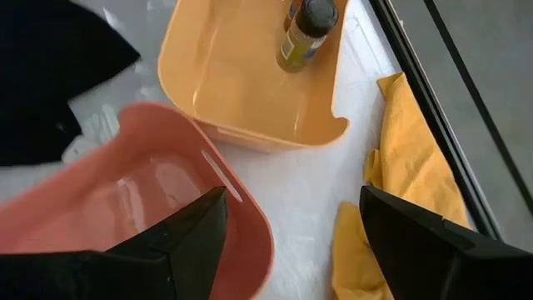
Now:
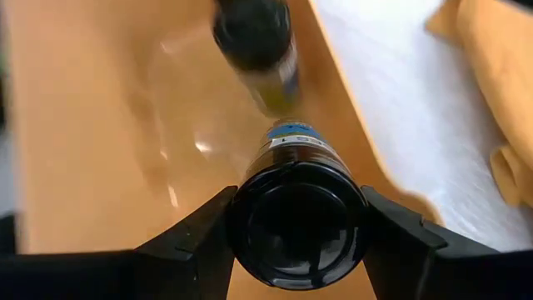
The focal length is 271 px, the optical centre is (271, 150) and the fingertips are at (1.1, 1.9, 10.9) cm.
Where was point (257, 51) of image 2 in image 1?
[312, 21]
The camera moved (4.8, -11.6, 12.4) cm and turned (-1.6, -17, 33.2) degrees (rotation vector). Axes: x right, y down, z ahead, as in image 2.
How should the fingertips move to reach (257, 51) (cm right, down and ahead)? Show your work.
Match in image 1: (312, 21)
Lens distortion: small
Without the rotation = (312, 21) rotated by (1.6, 17, -33.2) degrees = (308, -19)
Disparity in y = -19 - 51 = -70 px
Pixels from centre = -19 - 150 = -169 px
Depth = (focal length × move down - pixels from centre × move ahead) / disparity = (271 × (-11.6) - (-169) × 12.4) / (-70) = (-3143.6 - (-2095.6)) / (-70) = -1048 / (-70) = 15.0 cm
Right of the camera = (x - centre x) × depth / focal length = (257 - 271) × 15.0 / 271 = -0.8 cm
Down from the camera = (y - centre y) × depth / focal length = (51 - 150) × 15.0 / 271 = -5.5 cm
From the fingertips = (right, down, depth) - fingertips = (-0.8, -5.5, 15.0) - (1.1, 1.9, 10.9) = (-1.9, -7.4, 4.1) cm
Between the fingers? no
